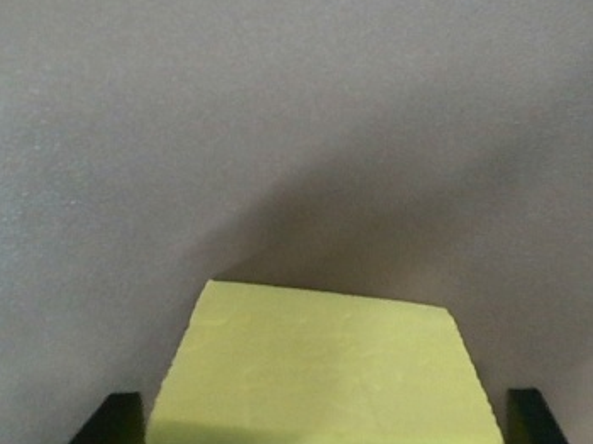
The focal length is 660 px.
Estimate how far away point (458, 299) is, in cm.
17.2
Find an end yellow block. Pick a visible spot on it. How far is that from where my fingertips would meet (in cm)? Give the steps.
Where the fingertips would meet: pixel (326, 404), depth ~ 16.4 cm
End yellow block: pixel (322, 429), depth ~ 11.2 cm
Ahead = object depth - fingertip depth = 11.2 - 16.4 = -5.2 cm
Right of the fingertips ~ 0.3 cm
Down from the fingertips ~ -1.5 cm
Distance = sqrt(ahead**2 + right**2 + down**2) = sqrt((-5.2)**2 + 0.3**2 + (-1.5)**2) = 5.4 cm
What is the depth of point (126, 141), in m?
0.158
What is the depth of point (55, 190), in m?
0.160
